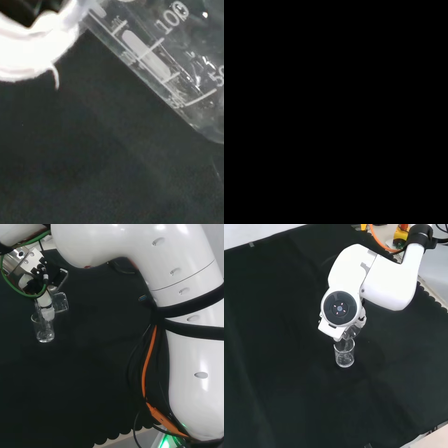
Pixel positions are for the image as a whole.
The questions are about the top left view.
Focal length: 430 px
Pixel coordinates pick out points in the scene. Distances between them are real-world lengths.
The vector from the spot at <57, 212> to the spot at <154, 206> has a length of 0.062 m.
The vector from the spot at <134, 166> to the spot at <53, 151> has a length of 0.052 m.
The vector from the spot at <63, 107> to the spot at <80, 170> has a length of 0.040 m.
Along the camera's viewing axis, the spot at <80, 170> is 0.259 m out.
In this image, the depth of the spot at <63, 107> is roughly 0.260 m.
Seen from the camera, the spot at <53, 151> lies at a depth of 0.256 m.
The spot at <103, 122> is at a depth of 0.267 m.
